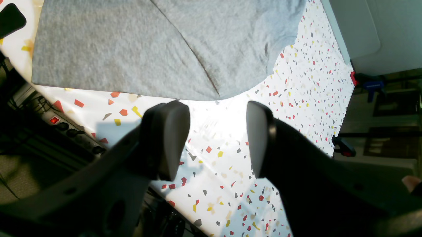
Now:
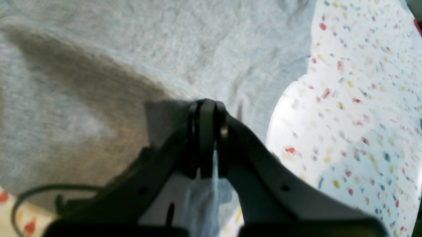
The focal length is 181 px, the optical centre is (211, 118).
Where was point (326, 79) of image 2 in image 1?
[277, 85]
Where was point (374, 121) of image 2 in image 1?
[299, 121]
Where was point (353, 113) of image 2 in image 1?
[288, 111]
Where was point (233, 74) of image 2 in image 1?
[229, 60]
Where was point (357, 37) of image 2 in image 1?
[300, 69]
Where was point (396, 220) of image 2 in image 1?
hidden
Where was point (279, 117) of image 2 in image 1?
[247, 94]
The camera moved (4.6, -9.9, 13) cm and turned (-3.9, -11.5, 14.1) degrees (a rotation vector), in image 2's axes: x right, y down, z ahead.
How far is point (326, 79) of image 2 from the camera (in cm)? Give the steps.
Match in image 1: (277, 85)
Lens distortion: small
Without the rotation = (277, 85) rotated by (3.9, 11.5, -14.1) degrees = (310, 47)
Shift in y = 47 − 79 = -32 px
Pixels from centre = 47 − 118 = -71 px
Depth = (focal length × move down − pixels from centre × move ahead) ÷ shift = (181 × (-9.9) − (-71) × 13) ÷ (-32) = (-1791.9 − (-923)) ÷ (-32) = -868.9 ÷ (-32) = 27.2 cm
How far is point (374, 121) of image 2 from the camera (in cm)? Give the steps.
Match in image 1: (299, 121)
Lens distortion: small
Without the rotation = (299, 121) rotated by (3.9, 11.5, -14.1) degrees = (346, 79)
Shift in y = 79 − 121 = -42 px
Pixels from centre = 79 − 118 = -39 px
Depth = (focal length × move down − pixels from centre × move ahead) ÷ shift = (181 × (-9.9) − (-39) × 13) ÷ (-42) = (-1791.9 − (-507)) ÷ (-42) = -1284.9 ÷ (-42) = 30.6 cm
